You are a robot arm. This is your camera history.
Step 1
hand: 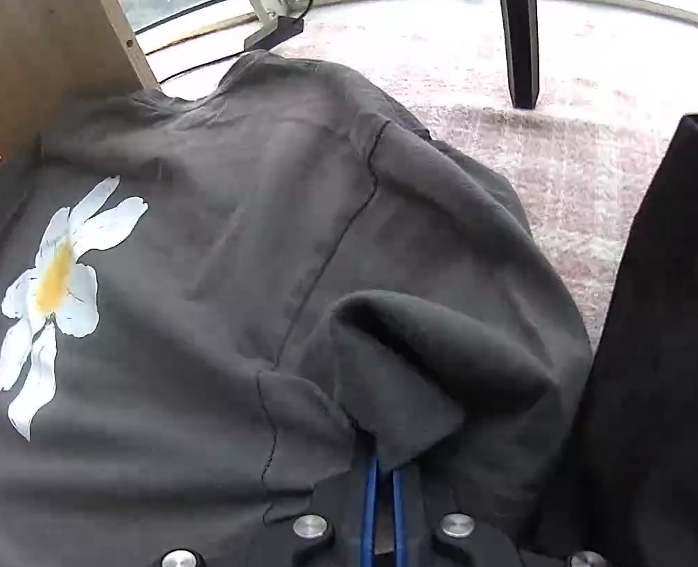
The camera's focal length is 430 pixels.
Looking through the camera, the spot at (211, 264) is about 8.5 in away.
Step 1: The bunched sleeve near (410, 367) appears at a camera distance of 5.0 in.
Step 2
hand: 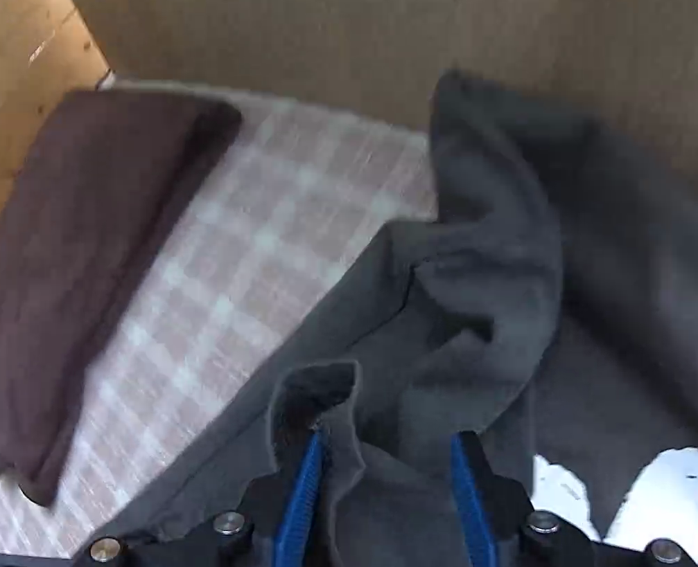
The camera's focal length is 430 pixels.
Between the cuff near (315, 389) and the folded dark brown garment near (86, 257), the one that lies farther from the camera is the folded dark brown garment.
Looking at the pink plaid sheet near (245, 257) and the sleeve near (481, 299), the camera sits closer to the sleeve.
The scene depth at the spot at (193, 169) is 9.2 in.
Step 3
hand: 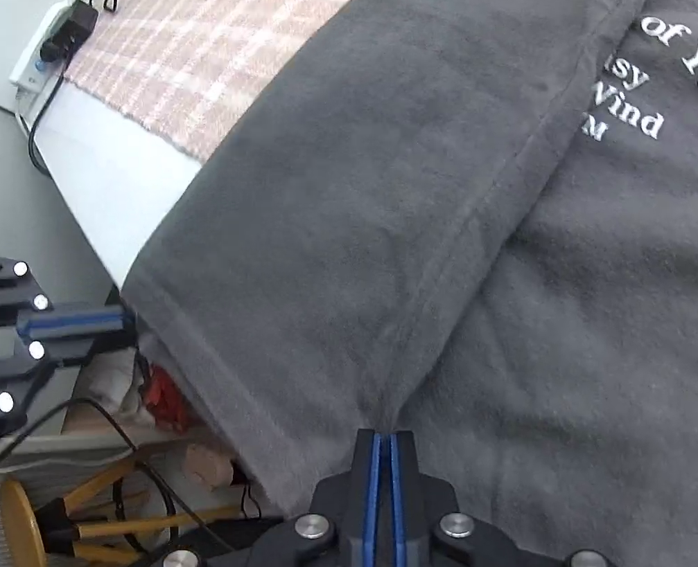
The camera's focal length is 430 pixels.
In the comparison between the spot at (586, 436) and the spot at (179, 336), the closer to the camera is the spot at (586, 436).
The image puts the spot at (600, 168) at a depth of 4.8 in.
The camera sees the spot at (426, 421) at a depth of 5.4 in.
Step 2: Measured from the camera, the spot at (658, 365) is 4.8 in away.
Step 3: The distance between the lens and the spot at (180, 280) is 7.5 in.
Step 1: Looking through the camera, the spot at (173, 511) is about 6.3 in away.
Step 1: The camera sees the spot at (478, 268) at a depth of 6.2 in.
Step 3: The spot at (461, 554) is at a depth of 2.4 in.
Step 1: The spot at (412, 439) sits 4.5 in from the camera.
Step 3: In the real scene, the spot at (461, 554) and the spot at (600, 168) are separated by 4.9 in, point to point.
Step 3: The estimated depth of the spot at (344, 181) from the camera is 6.3 in.
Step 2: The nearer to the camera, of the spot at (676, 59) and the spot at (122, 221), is the spot at (676, 59).
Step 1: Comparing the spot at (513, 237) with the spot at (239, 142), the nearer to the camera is the spot at (513, 237).
